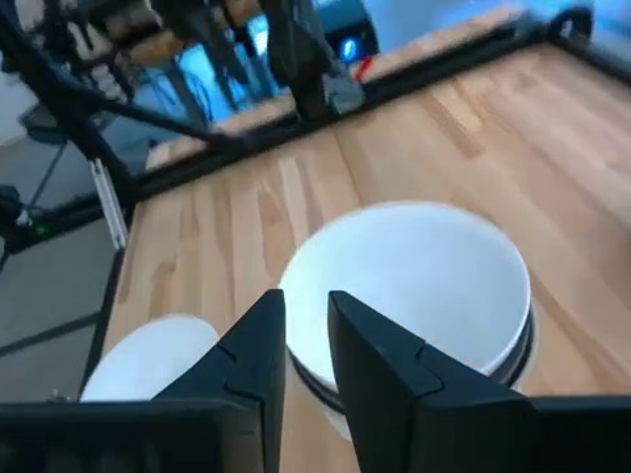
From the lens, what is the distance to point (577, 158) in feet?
1.663

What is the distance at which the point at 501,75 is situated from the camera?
66.9cm

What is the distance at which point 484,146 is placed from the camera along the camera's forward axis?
568mm

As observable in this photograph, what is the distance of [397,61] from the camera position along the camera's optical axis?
0.777 meters

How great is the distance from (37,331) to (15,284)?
534mm

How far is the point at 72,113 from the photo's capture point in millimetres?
622

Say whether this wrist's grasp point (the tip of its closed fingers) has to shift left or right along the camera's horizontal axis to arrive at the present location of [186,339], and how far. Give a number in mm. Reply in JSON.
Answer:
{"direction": "left", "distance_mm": 136}

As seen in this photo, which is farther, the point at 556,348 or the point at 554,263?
the point at 554,263

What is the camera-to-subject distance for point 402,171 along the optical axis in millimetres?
585

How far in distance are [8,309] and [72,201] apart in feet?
5.838

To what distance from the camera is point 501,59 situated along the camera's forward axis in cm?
69.8

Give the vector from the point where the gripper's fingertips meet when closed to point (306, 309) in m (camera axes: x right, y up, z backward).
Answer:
(-0.007, -0.033, -0.188)

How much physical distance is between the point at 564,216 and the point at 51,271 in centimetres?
244.2

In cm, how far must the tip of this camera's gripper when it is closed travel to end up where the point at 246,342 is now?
3.8

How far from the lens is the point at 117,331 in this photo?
536mm

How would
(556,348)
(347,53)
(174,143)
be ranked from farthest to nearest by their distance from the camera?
(347,53) → (174,143) → (556,348)

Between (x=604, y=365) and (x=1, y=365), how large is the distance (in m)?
2.240

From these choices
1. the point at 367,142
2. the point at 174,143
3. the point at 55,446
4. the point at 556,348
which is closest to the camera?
the point at 55,446

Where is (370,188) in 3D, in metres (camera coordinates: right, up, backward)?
(0.071, 0.064, -0.580)

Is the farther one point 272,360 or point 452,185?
point 452,185

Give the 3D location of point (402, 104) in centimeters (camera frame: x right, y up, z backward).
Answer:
(13.9, 21.3, -69.9)

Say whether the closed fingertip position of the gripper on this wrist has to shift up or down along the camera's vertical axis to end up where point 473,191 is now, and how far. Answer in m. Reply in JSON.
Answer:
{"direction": "up", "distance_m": 0.071}

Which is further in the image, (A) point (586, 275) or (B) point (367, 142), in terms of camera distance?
(B) point (367, 142)

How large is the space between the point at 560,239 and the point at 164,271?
482mm

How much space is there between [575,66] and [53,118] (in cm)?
76.8

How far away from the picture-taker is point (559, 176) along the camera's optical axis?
49.6 cm

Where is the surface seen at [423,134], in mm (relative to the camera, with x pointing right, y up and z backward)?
(153, 146, -626)
